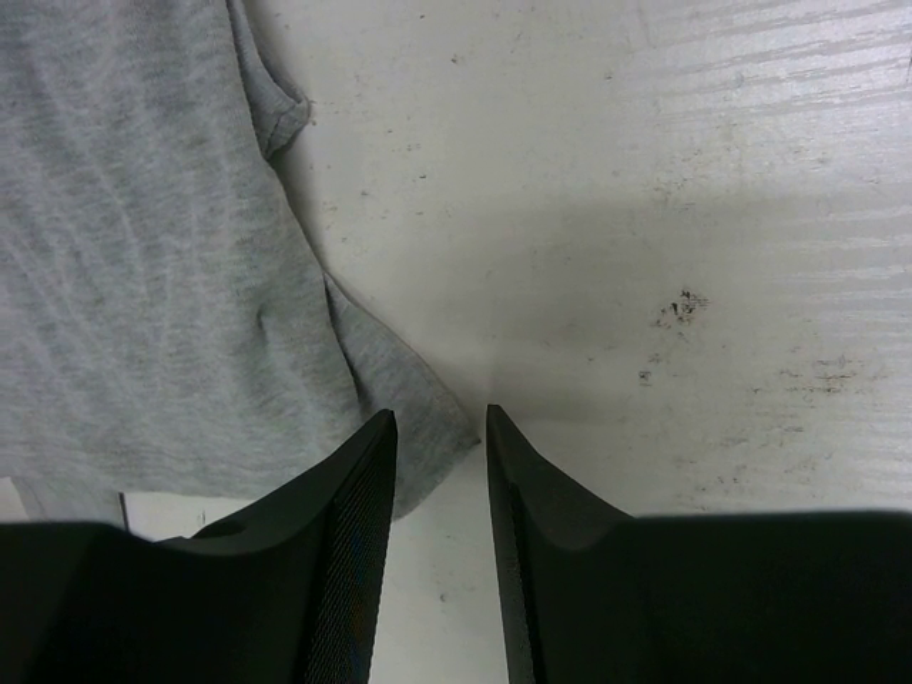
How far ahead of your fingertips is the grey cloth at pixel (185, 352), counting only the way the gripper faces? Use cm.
approximately 3.4 cm
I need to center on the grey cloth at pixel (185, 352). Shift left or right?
left
